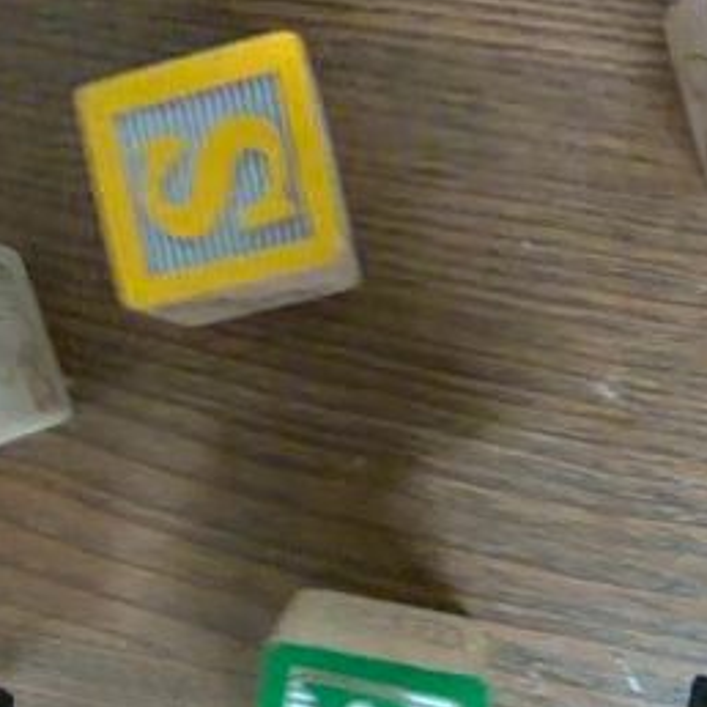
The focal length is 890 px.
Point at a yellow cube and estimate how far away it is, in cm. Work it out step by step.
Pixel: (223, 215)
Endpoints: (100, 211), (332, 156)
Apparent span = √((332 - 100)² + (211 - 156)²) = 238 px
Physical span ≈ 3.2 cm
Distance = focal length · physical span / apparent span = 890 · 3.2 / 238 = 12.0 cm
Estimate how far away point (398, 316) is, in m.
0.15
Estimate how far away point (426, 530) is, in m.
0.15
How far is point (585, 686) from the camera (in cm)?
14.8
